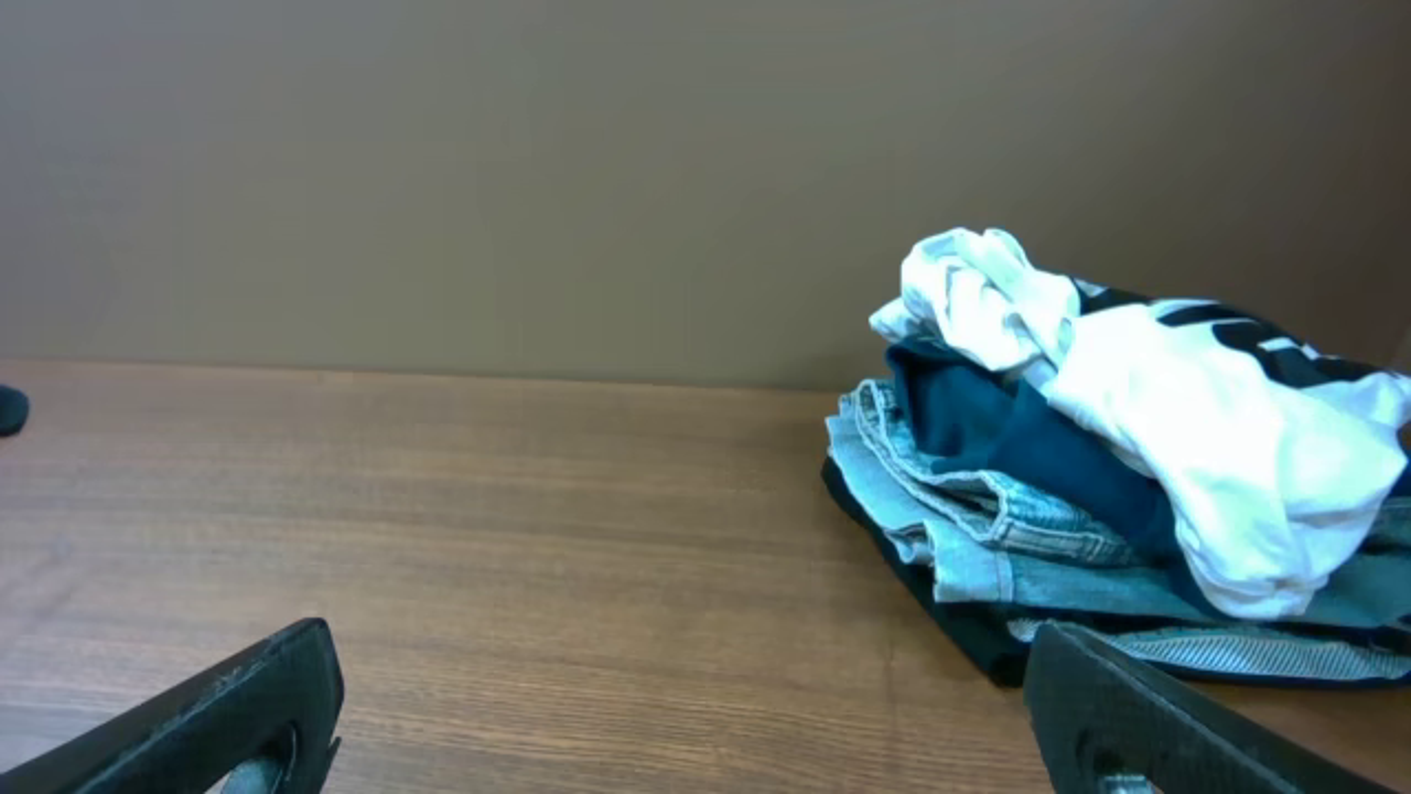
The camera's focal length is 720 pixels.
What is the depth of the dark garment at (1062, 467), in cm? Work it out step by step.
True size ≈ 15.4 cm
Edge pixels: (895, 386), (1174, 522)
Apparent size = √((1174 - 895)² + (522 - 386)²) = 310 px
Distance = focal length · true size / apparent size = 720 · 15.4 / 310 = 35.8 cm
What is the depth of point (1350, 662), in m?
0.329
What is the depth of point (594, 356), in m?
0.644
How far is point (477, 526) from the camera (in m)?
0.447
